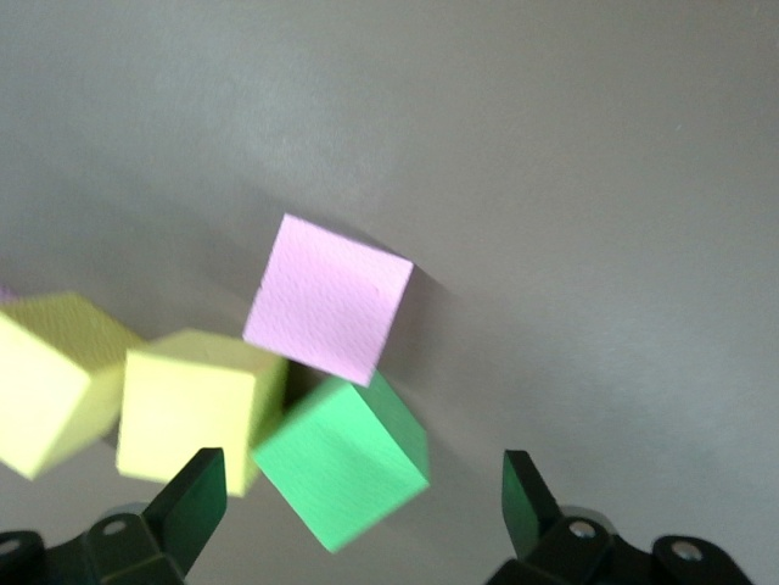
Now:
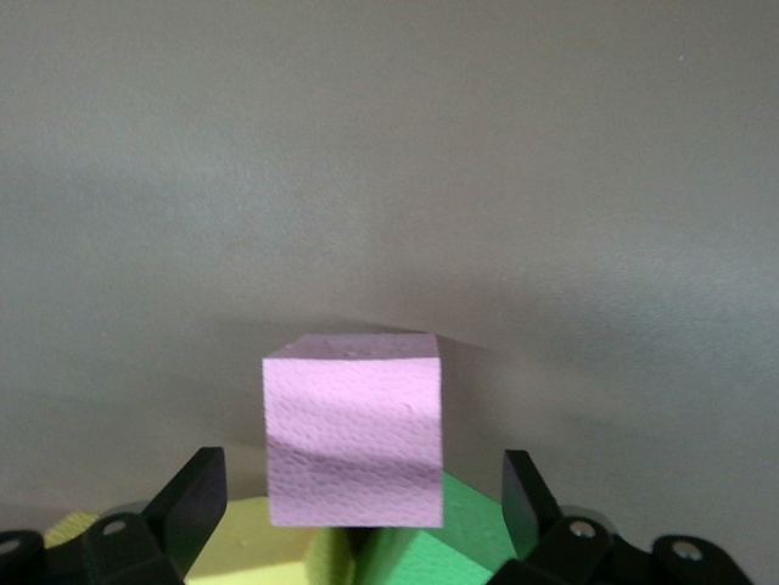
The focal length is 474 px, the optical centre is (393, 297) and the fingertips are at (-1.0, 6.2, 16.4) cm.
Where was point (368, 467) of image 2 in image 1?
[330, 323]
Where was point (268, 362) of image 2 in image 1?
[286, 221]
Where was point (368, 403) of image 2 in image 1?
[349, 277]
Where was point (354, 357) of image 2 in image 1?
[351, 241]
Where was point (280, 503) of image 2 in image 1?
[255, 324]
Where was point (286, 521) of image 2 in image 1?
[254, 339]
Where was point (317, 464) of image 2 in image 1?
[293, 307]
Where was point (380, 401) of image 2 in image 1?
[358, 278]
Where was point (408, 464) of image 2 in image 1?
[360, 332]
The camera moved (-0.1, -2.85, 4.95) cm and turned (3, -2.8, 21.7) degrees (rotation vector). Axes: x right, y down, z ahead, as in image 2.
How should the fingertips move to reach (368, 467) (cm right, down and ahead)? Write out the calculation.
Same point in image 1: (330, 323)
Lens distortion: small
With the camera's turn undone = (330, 323) rotated by (-3, 2.8, -21.7) degrees = (371, 364)
Shift in y = 364 − 467 = -103 px
Pixels from centre = 364 − 297 = 67 px
Depth = (focal length × move down − pixels from centre × move ahead) ÷ shift = (474 × (-2.85) − 67 × 4.95) ÷ (-103) = (-1350.9 − 331.65) ÷ (-103) = -1682.55 ÷ (-103) = 16.3 cm
Right of the camera = (x − centre x) × depth ÷ focal length = (368 − 393) × 16.3 ÷ 474 = -0.9 cm
Down from the camera = (y − centre y) × depth ÷ focal length = (467 − 297) × 16.3 ÷ 474 = 5.8 cm
From the fingertips = (right, down, depth) − fingertips = (-0.9, 5.8, 16.3) − (-1.0, 6.2, 16.4) = (0.1, -0.4, -0.1) cm
Between the fingers? yes
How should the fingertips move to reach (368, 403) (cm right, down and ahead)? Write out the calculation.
Same point in image 1: (349, 277)
Lens distortion: small
With the camera's turn undone = (349, 277) rotated by (-3, 2.8, -21.7) degrees = (372, 315)
Shift in y = 315 − 403 = -88 px
Pixels from centre = 315 − 297 = 18 px
Depth = (focal length × move down − pixels from centre × move ahead) ÷ shift = (474 × (-2.85) − 18 × 4.95) ÷ (-88) = (-1350.9 − 89.1) ÷ (-88) = -1440 ÷ (-88) = 16.4 cm
Right of the camera = (x − centre x) × depth ÷ focal length = (368 − 393) × 16.4 ÷ 474 = -0.9 cm
Down from the camera = (y − centre y) × depth ÷ focal length = (403 − 297) × 16.4 ÷ 474 = 3.7 cm
From the fingertips = (right, down, depth) − fingertips = (-0.9, 3.7, 16.4) − (-1.0, 6.2, 16.4) = (0.1, -2.5, 0.0) cm
Between the fingers? no
